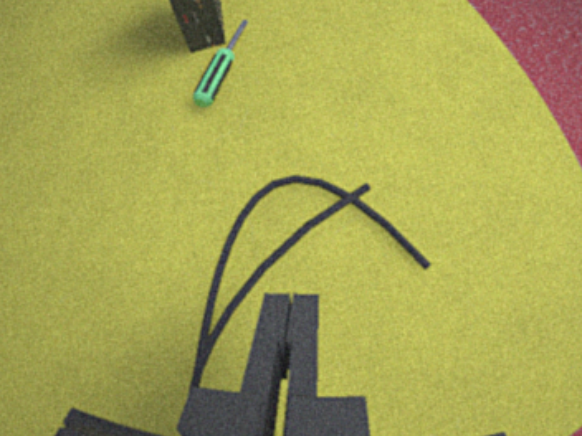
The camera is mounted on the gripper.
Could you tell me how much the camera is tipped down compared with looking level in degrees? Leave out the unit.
72
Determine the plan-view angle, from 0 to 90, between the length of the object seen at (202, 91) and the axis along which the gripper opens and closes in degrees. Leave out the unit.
77
